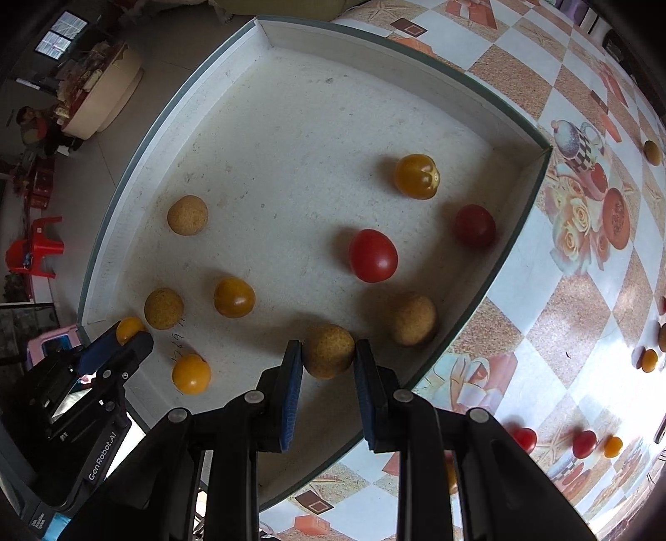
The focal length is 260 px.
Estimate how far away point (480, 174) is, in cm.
11.5
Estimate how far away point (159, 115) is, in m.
0.116
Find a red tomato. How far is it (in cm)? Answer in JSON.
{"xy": [373, 254], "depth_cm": 10.8}
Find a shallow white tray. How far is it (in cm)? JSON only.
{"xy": [290, 128], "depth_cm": 13.3}
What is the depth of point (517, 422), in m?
0.111
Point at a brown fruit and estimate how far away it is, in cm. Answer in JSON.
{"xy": [329, 344], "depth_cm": 10.7}
